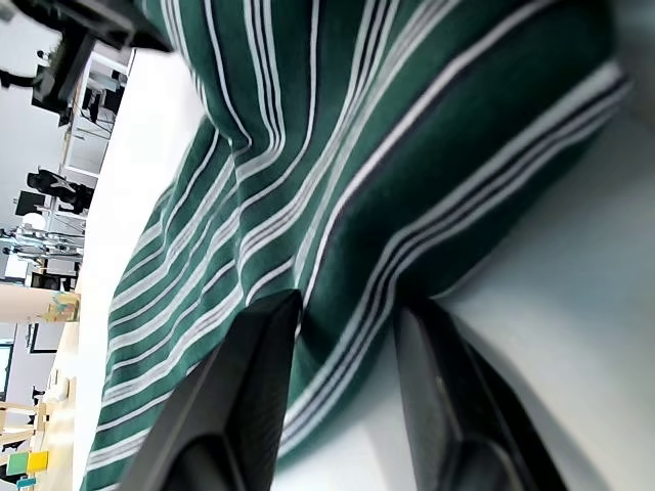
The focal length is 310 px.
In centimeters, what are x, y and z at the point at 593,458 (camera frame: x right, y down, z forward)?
(5.6, 4.1, 6.6)

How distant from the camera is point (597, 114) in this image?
0.210 ft

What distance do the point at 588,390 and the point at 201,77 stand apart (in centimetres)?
17.6

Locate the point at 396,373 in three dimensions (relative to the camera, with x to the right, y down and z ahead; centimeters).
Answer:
(1.7, 3.0, 8.8)

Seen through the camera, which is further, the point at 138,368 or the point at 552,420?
the point at 138,368

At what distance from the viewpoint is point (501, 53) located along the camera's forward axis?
0.227 ft

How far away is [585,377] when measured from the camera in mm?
69

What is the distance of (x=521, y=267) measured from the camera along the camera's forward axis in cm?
8.0

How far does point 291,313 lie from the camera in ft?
0.282

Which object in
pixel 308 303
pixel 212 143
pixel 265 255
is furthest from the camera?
pixel 212 143

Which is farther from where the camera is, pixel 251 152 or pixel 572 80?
pixel 251 152

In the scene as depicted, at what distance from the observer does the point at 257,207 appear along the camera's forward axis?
13.8 centimetres

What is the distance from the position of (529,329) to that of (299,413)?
2.79 inches

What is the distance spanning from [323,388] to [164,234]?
0.215 metres

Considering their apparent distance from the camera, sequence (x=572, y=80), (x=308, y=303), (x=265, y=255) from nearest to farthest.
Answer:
1. (x=572, y=80)
2. (x=308, y=303)
3. (x=265, y=255)

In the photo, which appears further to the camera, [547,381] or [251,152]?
[251,152]

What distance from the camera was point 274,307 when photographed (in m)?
0.079

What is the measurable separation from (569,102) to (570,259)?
0.113 ft

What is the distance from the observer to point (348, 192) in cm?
8.2

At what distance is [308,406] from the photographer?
0.322 ft

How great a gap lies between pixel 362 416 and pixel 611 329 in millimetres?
67

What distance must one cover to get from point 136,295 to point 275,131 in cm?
20.5

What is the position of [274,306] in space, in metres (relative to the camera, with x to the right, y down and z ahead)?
(-0.016, 0.010, 0.080)
